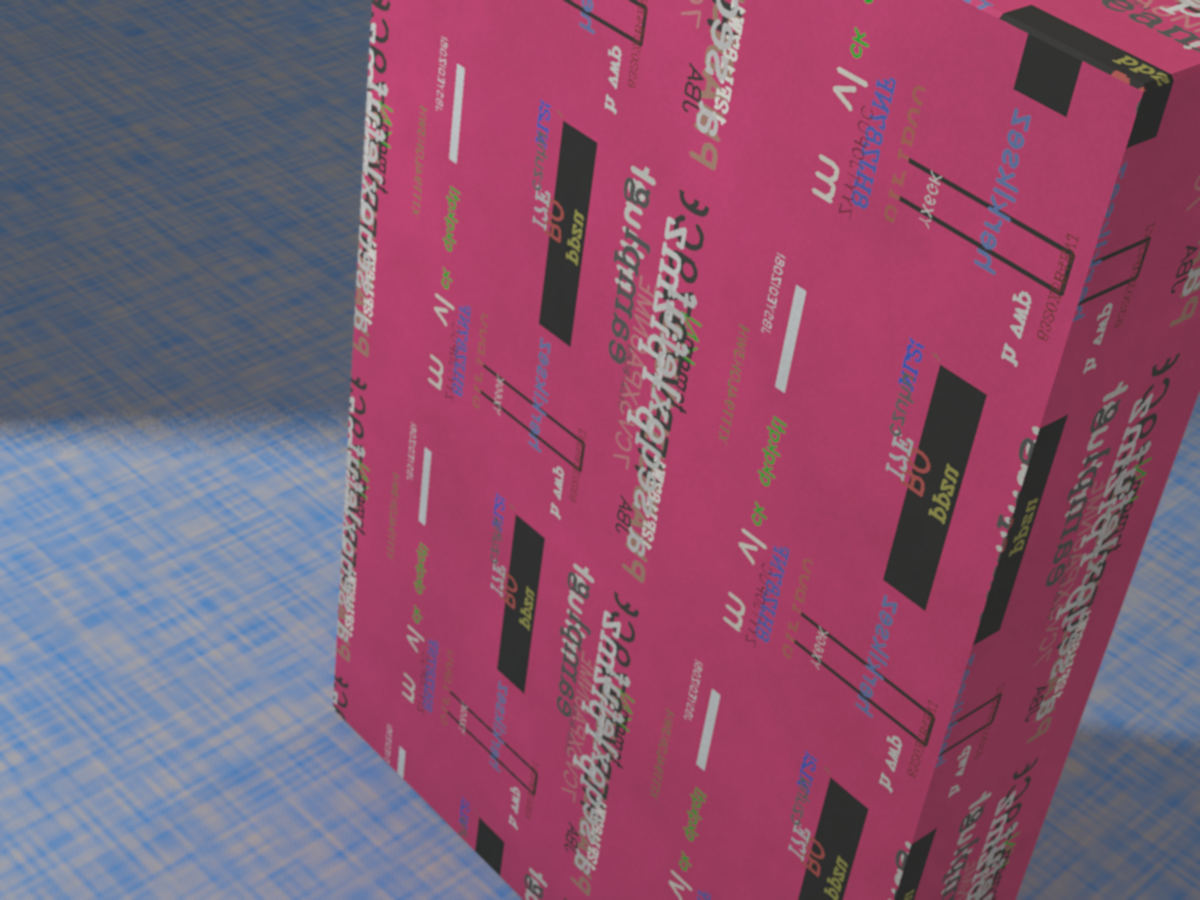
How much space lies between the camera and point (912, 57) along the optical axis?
0.333 m

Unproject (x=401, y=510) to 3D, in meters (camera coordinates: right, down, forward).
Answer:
(-0.051, 0.015, 0.509)

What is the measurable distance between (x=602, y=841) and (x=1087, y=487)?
17.5 cm

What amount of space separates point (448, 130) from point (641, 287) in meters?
0.065

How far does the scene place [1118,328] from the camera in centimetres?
33.8

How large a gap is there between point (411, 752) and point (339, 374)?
202 millimetres

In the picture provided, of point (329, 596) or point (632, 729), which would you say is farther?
point (329, 596)

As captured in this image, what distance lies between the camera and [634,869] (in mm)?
480

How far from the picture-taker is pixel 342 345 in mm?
726

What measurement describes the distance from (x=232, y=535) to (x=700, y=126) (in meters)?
0.302

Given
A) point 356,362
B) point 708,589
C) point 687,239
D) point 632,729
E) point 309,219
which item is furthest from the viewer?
point 309,219

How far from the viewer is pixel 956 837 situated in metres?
0.414

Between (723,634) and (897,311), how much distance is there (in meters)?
0.098

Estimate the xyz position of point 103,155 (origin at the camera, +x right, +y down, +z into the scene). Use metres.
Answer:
(-0.203, -0.121, 0.816)

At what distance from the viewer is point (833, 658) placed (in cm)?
39.8

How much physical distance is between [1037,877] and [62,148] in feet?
1.621

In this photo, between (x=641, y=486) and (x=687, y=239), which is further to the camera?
(x=641, y=486)

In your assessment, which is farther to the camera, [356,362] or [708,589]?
[356,362]

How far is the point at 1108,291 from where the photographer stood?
0.329 meters

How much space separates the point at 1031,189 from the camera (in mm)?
323

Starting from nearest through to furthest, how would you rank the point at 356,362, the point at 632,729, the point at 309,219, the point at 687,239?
the point at 687,239 → the point at 632,729 → the point at 356,362 → the point at 309,219

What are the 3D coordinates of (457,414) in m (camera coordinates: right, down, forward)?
(-0.034, -0.008, 0.474)

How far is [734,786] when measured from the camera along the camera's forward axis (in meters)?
0.438
